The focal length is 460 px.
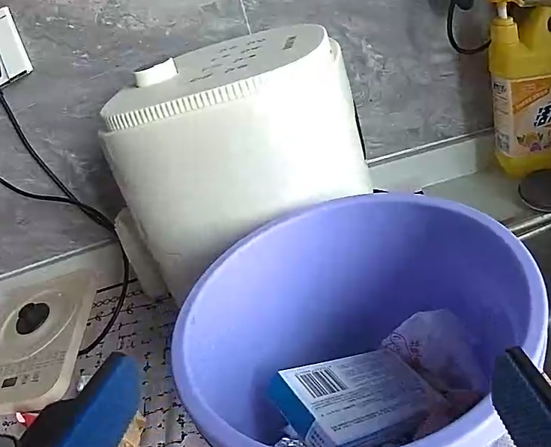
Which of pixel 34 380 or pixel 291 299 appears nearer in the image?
pixel 291 299

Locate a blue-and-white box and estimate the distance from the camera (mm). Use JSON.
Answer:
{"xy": [351, 399], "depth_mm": 268}

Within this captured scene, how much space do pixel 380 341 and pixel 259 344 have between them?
104 mm

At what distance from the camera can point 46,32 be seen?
45.8 centimetres

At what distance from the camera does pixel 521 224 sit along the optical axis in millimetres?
475

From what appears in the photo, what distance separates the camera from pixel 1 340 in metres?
0.525

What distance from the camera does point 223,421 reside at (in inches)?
7.39

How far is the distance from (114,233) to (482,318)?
0.490 meters

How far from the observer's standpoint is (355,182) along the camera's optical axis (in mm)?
356

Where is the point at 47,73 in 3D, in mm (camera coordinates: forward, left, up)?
(483, 275, 178)

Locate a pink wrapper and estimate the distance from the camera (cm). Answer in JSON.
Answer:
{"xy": [434, 347], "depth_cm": 29.5}

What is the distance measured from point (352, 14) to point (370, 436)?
0.440 meters

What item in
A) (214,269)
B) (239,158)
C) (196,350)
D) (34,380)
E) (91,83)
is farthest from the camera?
(91,83)

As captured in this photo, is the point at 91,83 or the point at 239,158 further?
the point at 91,83

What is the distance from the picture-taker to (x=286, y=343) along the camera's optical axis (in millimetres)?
331

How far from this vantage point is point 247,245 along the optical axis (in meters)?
0.296

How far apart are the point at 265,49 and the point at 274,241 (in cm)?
16.5

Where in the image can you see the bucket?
(359, 354)

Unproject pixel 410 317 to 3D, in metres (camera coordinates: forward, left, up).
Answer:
(0.309, -0.094, -0.066)

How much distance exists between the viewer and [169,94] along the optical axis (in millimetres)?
315
